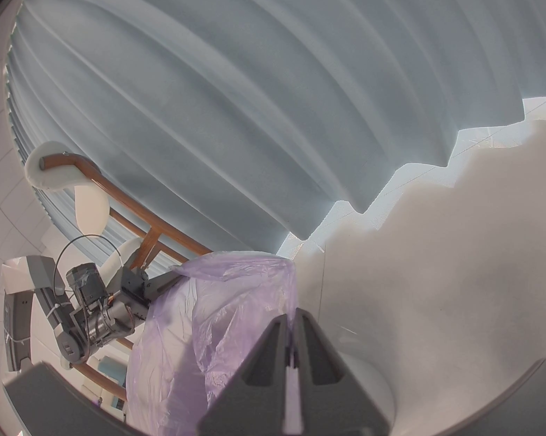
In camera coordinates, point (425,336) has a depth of 6.7 in.
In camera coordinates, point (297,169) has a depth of 17.6 in.
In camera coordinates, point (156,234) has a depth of 15.3 in.
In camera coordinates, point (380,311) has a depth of 10.0 in.
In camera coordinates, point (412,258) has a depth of 10.1 in.
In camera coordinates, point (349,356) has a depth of 9.5 in.
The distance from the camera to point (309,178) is 18.0 in.
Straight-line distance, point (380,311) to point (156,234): 19.3 in.
